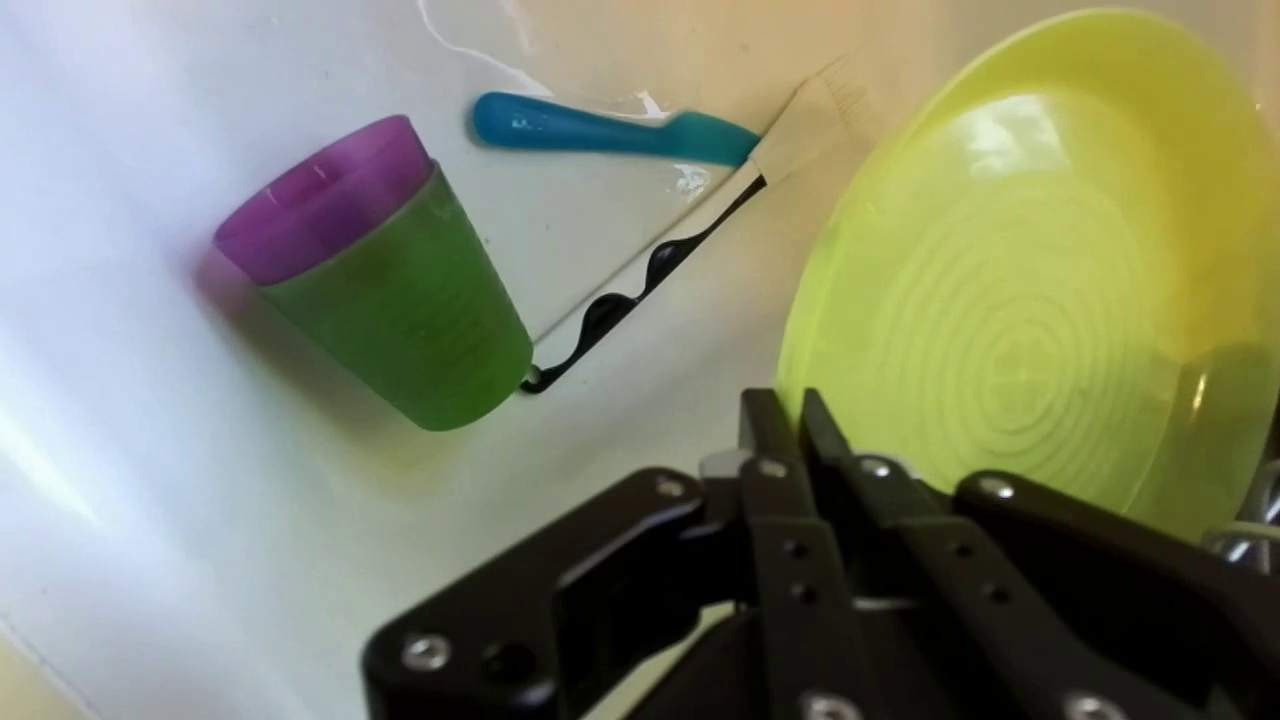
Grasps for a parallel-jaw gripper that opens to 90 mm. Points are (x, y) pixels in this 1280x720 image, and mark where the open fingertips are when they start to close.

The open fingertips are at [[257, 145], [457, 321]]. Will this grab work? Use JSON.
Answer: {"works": false, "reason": "slips"}

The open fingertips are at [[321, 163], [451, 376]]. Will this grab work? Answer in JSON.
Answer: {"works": false, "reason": "slips"}

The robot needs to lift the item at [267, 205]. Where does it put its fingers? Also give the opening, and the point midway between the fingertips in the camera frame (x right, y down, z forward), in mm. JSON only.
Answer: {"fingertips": [[302, 371], [494, 221]], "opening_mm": 88, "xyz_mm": [-88, -26, 267]}

